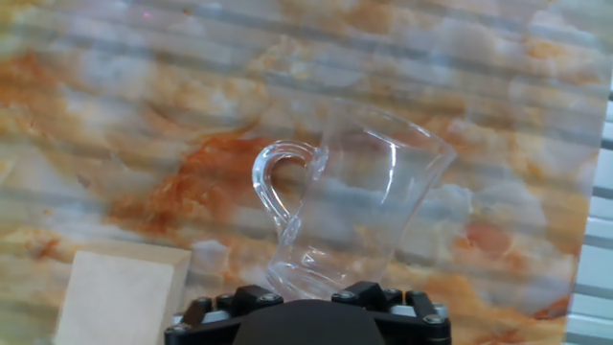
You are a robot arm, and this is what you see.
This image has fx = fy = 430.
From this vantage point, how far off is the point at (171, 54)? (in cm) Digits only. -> 33.1
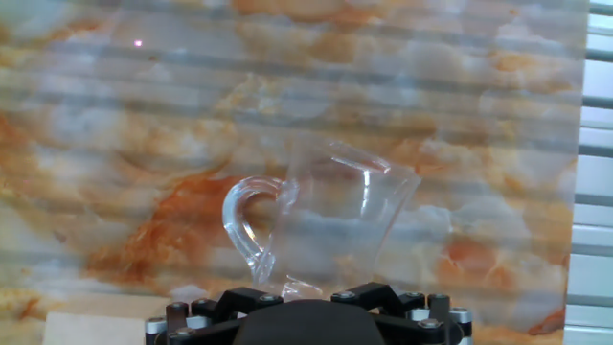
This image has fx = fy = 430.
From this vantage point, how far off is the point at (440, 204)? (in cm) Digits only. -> 34.2
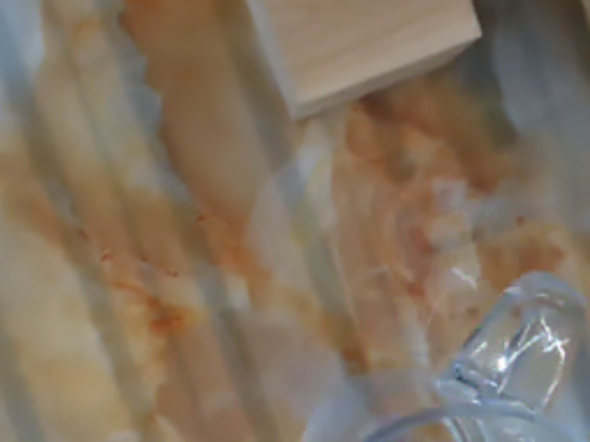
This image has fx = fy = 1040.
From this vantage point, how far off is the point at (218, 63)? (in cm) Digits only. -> 38.5
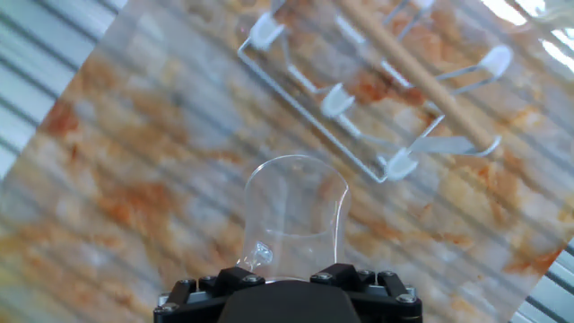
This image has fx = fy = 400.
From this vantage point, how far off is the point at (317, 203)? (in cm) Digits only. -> 45.4
